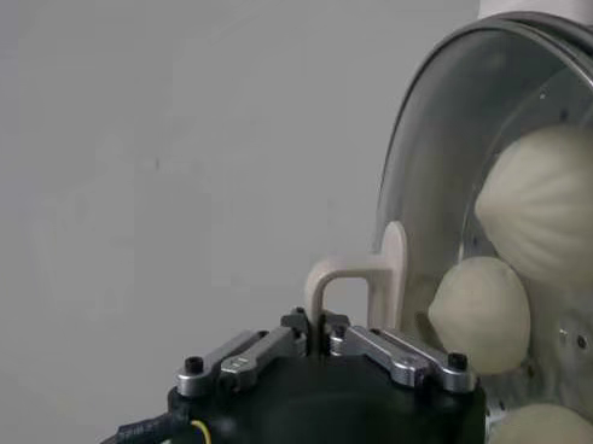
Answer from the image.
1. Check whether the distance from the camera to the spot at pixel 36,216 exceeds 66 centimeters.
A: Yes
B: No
B: No
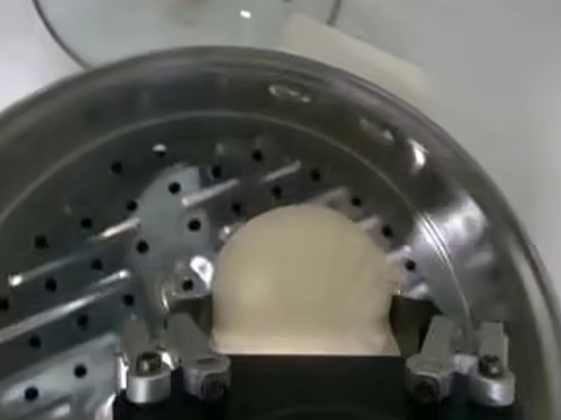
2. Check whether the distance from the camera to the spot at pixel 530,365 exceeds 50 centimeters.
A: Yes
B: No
B: No
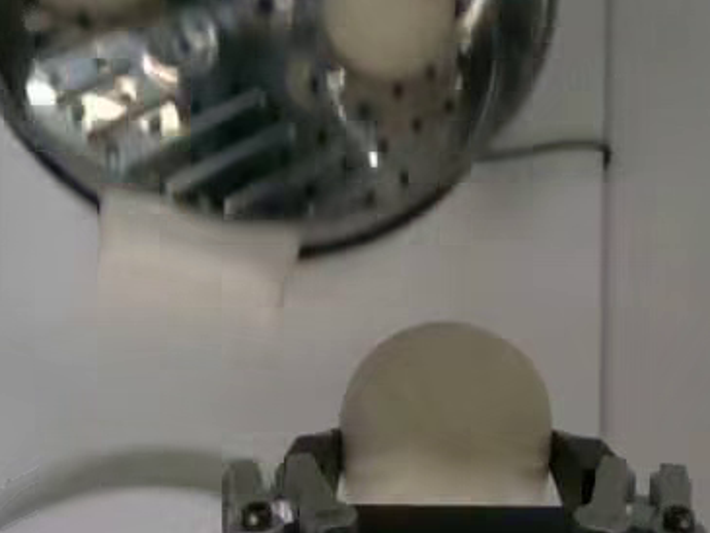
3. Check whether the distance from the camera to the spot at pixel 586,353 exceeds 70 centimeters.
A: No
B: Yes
A: No
